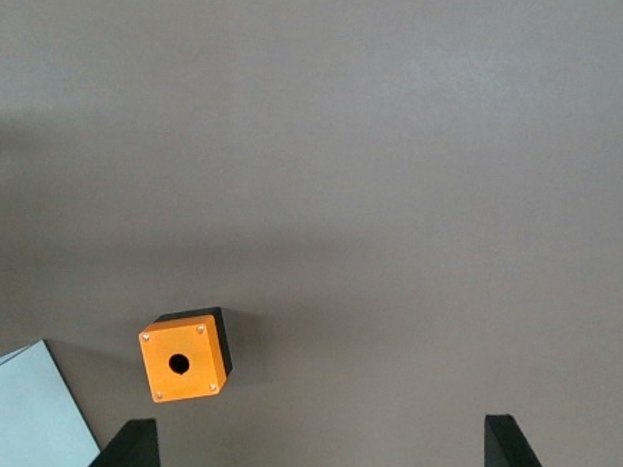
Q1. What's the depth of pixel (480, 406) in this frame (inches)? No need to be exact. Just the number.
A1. 25

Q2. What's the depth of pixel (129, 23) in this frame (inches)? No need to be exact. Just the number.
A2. 24

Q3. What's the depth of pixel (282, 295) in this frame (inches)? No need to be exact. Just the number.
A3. 25

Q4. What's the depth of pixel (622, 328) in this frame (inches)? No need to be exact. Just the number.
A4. 24

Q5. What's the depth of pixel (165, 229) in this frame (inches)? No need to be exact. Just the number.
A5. 25

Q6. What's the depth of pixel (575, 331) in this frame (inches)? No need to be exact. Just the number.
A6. 24

